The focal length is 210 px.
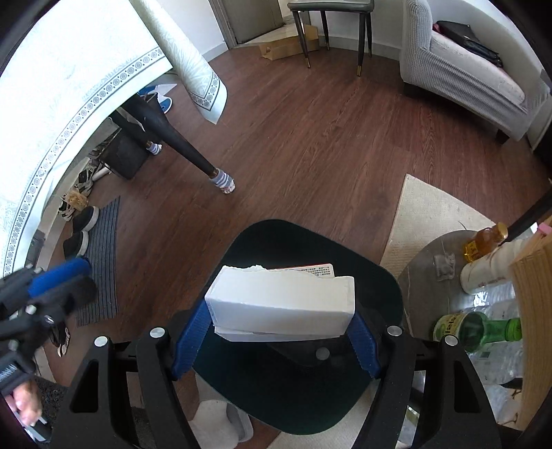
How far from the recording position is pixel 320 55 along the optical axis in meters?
1.001

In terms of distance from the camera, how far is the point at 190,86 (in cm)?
28.6

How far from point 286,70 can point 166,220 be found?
103.4cm

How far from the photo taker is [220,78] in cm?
107.6

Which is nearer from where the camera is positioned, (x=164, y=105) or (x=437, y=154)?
(x=437, y=154)

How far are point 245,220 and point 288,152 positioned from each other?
274mm

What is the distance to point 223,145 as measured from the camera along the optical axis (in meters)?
0.760

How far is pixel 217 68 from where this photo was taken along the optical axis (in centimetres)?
118.8

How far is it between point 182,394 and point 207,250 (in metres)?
0.445

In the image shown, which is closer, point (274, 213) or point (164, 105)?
point (274, 213)

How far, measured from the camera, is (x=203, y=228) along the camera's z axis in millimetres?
622

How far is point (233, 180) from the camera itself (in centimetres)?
67.2

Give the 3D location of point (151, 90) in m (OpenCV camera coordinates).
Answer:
(-0.933, -1.074, 1.122)

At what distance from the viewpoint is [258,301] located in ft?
0.310

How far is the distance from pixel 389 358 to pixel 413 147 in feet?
2.539

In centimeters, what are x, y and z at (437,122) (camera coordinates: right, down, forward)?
(70.0, -47.8, 61.7)

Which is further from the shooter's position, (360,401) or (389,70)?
(389,70)

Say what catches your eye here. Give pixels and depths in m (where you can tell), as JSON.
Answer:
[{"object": "white cup", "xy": [490, 271]}, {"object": "amber bottle", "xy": [483, 242]}, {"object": "low round table", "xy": [428, 273], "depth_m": 0.321}, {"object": "dark green bin", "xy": [300, 387]}, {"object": "green glass bottle", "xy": [473, 330]}]
